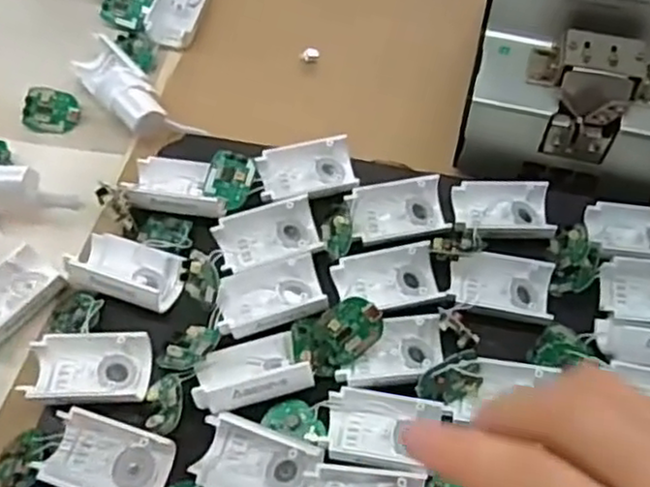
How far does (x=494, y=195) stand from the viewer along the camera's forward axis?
16.41 inches

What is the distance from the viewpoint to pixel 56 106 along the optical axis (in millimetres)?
481

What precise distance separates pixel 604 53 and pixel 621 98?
26 mm

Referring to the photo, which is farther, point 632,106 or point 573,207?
point 573,207

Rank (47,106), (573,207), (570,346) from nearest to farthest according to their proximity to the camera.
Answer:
(570,346)
(573,207)
(47,106)

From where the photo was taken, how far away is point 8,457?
37.7 cm

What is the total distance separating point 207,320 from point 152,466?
76 mm

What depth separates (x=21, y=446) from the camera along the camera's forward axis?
0.377 metres

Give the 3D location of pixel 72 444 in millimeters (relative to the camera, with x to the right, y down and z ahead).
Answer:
(-123, 98, 372)

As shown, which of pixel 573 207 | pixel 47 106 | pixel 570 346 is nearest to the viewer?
pixel 570 346

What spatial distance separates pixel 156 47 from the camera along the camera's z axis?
50.6 centimetres

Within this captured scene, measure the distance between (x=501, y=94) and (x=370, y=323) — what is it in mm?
150

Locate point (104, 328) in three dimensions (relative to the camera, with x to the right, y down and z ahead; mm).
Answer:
(-117, 44, 397)

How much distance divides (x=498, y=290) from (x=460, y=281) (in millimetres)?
23

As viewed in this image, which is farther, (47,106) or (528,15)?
(47,106)

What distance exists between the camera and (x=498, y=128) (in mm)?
399

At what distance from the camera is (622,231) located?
1.328ft

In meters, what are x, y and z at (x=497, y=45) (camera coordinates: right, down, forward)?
(0.102, -0.116, 0.394)

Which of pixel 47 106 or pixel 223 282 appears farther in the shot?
pixel 47 106

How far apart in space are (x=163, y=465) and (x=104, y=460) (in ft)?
0.092

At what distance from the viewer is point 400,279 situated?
0.395m

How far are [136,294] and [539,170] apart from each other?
0.807ft

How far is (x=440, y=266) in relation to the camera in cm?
40.3
